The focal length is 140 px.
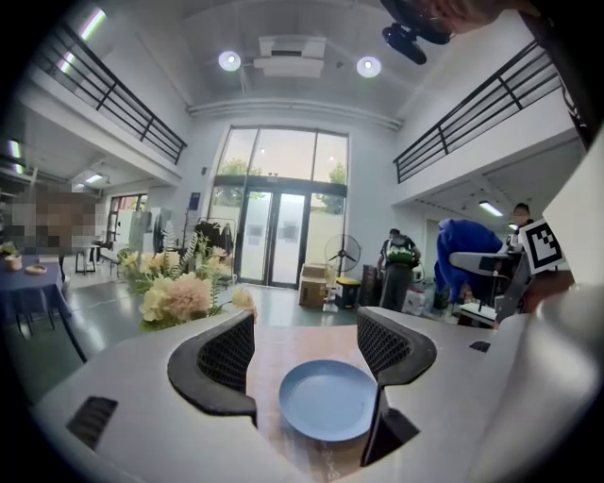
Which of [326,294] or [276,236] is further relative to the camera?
[276,236]

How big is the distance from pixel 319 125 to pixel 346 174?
5.389 ft

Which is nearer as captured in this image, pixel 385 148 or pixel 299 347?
pixel 299 347

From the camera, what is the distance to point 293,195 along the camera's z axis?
3458 mm

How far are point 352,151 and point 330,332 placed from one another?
408.1 cm

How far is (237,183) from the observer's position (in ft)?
10.830

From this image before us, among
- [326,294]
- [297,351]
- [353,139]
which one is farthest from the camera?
[353,139]

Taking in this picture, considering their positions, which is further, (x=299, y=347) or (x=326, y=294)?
(x=326, y=294)

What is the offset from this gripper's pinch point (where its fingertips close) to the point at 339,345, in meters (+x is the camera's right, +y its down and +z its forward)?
(0.117, 0.361, 0.372)

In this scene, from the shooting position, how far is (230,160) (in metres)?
3.374

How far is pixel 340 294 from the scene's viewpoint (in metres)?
2.575

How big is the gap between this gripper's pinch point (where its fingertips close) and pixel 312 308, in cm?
271.9

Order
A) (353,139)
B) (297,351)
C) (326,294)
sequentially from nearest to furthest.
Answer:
(297,351)
(326,294)
(353,139)

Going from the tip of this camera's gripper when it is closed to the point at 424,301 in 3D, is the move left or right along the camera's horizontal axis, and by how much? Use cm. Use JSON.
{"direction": "right", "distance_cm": 237.9}

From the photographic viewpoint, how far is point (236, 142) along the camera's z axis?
341.4cm

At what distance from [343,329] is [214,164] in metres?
4.344

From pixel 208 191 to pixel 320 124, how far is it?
11.487ft

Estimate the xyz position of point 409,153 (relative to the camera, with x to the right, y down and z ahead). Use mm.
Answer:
(2537, -2179, 2807)

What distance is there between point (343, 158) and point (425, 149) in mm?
2051

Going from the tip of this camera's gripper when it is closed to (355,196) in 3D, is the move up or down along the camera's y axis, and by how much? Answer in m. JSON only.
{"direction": "up", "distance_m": 1.118}

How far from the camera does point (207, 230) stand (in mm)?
2786

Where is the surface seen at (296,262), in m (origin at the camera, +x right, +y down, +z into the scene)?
(-0.250, 0.537, 3.398)

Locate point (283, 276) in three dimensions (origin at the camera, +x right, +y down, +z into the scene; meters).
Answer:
(-0.570, 0.881, 3.368)

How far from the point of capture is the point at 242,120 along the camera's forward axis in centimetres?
317.5

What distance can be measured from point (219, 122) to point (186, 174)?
1844 mm

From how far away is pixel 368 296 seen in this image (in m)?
2.557

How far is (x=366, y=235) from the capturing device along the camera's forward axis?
328.7 cm
